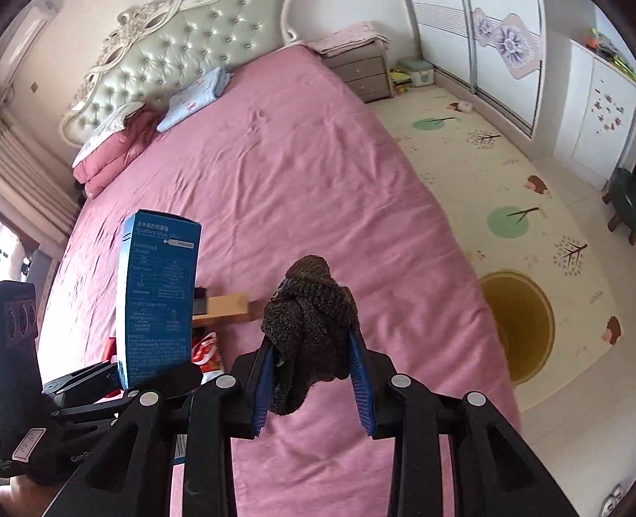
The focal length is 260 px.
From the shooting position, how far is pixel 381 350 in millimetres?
307

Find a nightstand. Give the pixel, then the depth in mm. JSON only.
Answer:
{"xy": [363, 71], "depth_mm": 1318}

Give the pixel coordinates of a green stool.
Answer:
[626, 200]

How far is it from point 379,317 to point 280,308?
0.796 ft

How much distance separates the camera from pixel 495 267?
30.78 inches

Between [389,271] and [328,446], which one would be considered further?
[389,271]

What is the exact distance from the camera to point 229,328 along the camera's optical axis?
0.393m

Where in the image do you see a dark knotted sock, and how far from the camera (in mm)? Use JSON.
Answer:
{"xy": [312, 314], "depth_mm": 109}

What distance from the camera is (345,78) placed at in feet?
4.442

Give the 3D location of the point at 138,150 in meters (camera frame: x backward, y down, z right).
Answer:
(-1.203, -0.686, -1.100)

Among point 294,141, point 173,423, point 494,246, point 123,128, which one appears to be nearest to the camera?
point 173,423

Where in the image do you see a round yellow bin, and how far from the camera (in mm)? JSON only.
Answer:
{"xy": [518, 327], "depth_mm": 578}

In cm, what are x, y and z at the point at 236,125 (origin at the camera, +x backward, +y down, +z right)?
(-80.6, -48.2, -28.9)

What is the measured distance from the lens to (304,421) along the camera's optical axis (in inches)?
11.21

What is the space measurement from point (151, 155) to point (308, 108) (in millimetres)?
948

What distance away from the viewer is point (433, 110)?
1.315 m

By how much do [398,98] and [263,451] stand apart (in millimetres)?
1935

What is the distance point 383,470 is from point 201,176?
0.803m

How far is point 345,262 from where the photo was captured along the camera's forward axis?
38.9cm

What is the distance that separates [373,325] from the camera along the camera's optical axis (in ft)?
1.072

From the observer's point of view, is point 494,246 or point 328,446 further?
point 494,246
